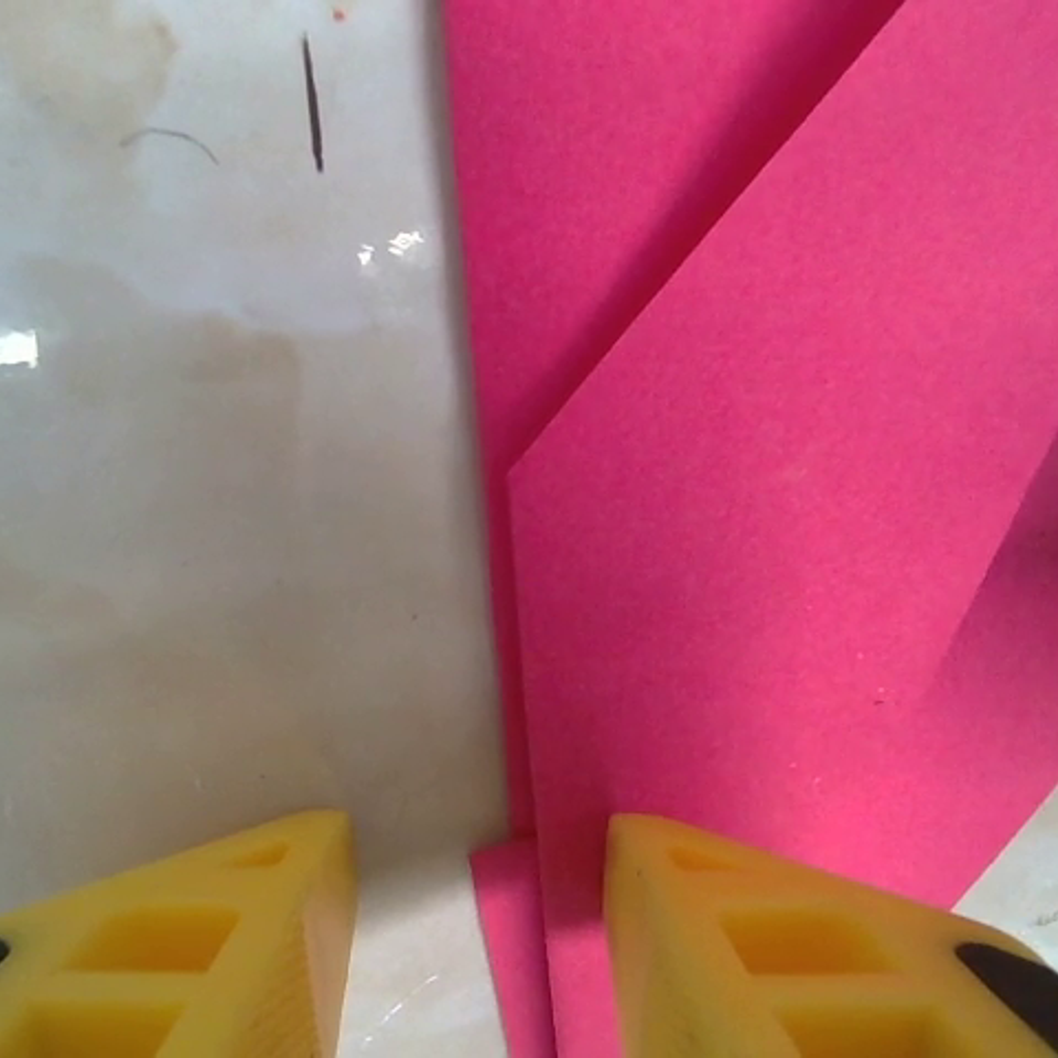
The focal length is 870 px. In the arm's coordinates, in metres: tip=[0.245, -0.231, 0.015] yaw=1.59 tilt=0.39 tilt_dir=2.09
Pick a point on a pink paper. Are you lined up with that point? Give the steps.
Pink paper: pixel (765, 508)
Spot straight below the gripper: (468, 829)
Offset right in the image ≈ 0.033 m
Offset up in the image ≈ 0.036 m
Image right, in the arm's axes = (cos(yaw), sin(yaw)) = (cos(1.59), sin(1.59)) = (-0.019, 1.000)
Image up, in the arm's axes = (-sin(yaw), cos(yaw)) = (-1.000, -0.019)
Move = offset right * image right + offset up * image up = 0.033 * (-0.019, 1.000) + 0.036 * (-1.000, -0.019) = (-0.037, 0.032) m
New position = tip + move = (0.245, -0.231) + (-0.037, 0.032) = (0.208, -0.199) m
Length of the move = sqrt((-0.037)^2 + 0.032^2) = 0.049 m
Lined up (within 0.02 m)? 0.049 >= 0.02, so no
